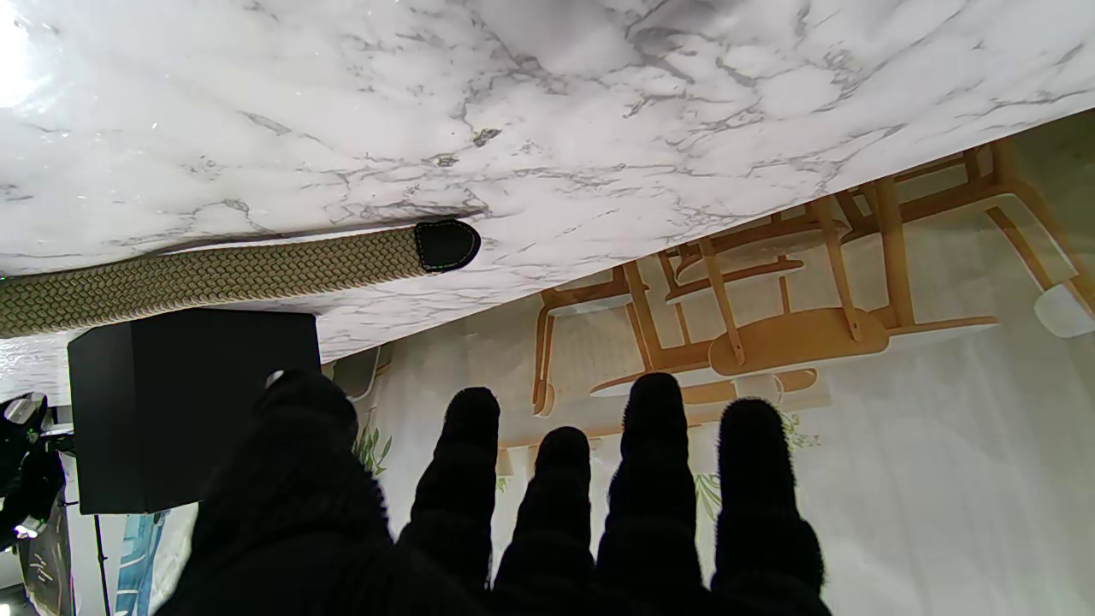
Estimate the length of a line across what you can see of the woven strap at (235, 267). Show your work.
Physical size ≈ 3.1 cm
Opposite edges: (233, 247), (241, 301)
Size in pixels = √((241 − 233)² + (301 − 247)²) = 55 px
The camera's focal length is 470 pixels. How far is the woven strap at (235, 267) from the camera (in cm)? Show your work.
Depth = focal length × physical size ÷ size in pixels = 470 × 3.1 ÷ 55 = 26.5 cm
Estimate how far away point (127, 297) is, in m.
0.26
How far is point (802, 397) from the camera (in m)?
0.51
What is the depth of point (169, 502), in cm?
33.0
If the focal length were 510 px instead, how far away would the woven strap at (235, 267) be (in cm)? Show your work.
Depth = focal length × physical size ÷ size in pixels = 510 × 3.1 ÷ 55 = 28.7 cm
